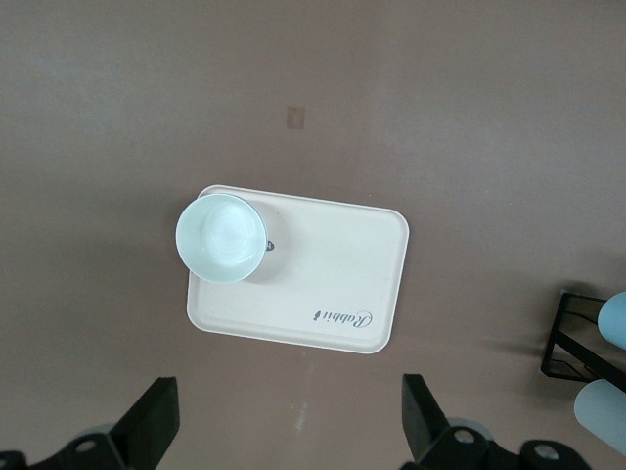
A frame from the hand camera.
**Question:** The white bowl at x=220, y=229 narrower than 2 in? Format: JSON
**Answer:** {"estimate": false}

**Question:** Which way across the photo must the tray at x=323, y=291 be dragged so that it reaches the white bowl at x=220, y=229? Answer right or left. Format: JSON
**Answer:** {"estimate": "left"}

